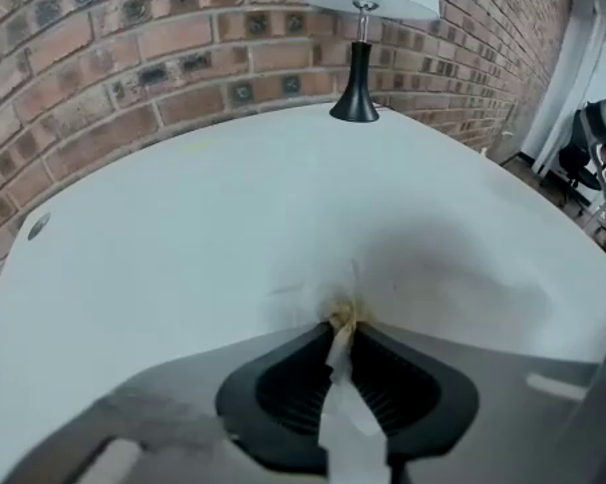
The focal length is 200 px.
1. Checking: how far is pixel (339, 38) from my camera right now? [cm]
29.5 cm
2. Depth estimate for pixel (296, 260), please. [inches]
5.9 in
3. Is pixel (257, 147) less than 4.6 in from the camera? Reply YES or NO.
NO
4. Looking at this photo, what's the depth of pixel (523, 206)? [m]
0.165 m
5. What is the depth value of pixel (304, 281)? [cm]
13.9 cm
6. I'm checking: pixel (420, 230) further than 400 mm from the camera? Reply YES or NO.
NO
